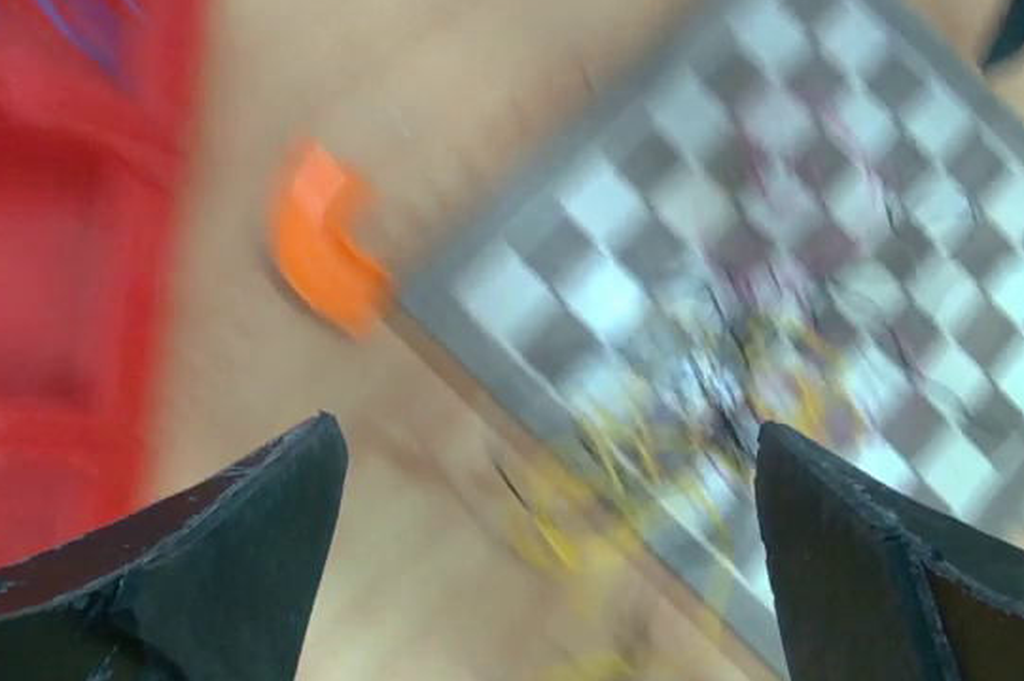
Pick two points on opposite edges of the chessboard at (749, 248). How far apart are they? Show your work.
Physical size ≈ 28.0 cm
Edge pixels: (600, 99), (1016, 515)
Size in pixels = √((1016 - 600)² + (515 - 99)²) = 588 px
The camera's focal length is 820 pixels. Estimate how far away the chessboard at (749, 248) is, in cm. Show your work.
Distance from the camera = focal length · physical size / size in pixels = 820 · 28.0 / 588 = 39.0 cm
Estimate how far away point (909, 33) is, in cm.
40.9
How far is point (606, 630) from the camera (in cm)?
37.4
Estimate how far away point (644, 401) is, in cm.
36.4
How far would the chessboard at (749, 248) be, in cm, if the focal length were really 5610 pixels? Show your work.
Distance from the camera = focal length · physical size / size in pixels = 5610 · 28.0 / 588 = 267.1 cm
